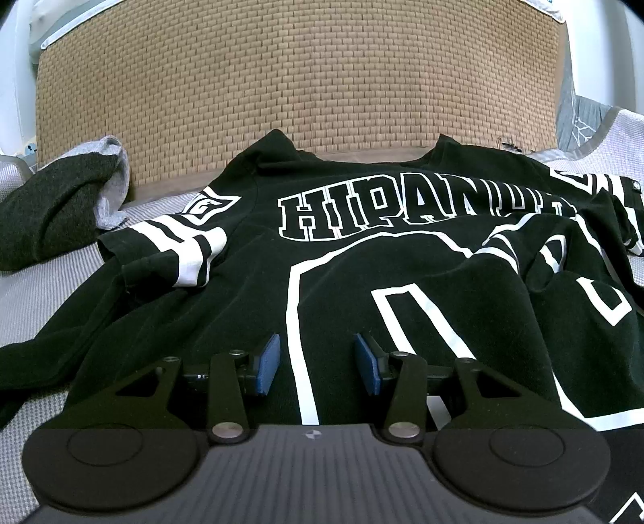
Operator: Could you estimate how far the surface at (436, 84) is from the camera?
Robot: 0.358 metres
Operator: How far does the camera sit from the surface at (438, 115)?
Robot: 0.372 metres
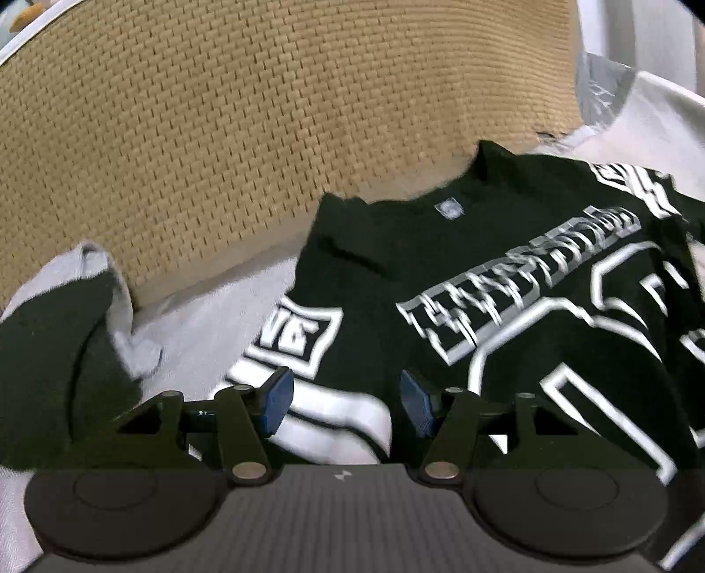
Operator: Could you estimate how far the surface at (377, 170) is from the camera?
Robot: 0.345 metres
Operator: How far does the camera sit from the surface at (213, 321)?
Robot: 0.313 metres
